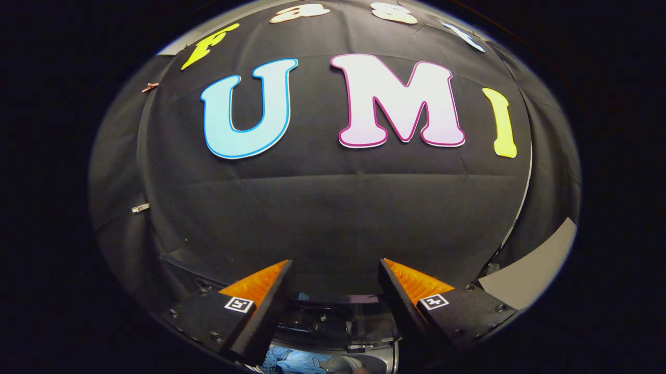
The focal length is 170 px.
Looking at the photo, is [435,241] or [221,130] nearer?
[221,130]

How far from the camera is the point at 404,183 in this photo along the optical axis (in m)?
0.404

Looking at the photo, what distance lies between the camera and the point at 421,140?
372mm

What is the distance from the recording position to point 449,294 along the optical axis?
6.2 cm

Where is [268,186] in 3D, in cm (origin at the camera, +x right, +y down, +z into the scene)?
(-17.8, -2.2, 41.3)

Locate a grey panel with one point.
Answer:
(530, 272)

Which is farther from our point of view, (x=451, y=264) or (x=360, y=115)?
(x=451, y=264)

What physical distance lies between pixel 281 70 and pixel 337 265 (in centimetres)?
65.9

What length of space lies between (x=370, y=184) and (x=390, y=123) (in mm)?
180

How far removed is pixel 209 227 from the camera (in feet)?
1.498

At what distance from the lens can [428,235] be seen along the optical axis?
0.441 metres

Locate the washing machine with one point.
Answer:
(338, 319)

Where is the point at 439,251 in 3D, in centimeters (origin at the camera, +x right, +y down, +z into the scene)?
(33.4, 21.4, 45.5)

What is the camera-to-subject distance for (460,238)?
1.452 feet

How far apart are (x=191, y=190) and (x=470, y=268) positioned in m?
1.109

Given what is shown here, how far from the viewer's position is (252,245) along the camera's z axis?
467 millimetres

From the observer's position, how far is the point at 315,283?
49.9 centimetres

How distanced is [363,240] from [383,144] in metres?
0.293

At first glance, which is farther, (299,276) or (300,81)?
(299,276)
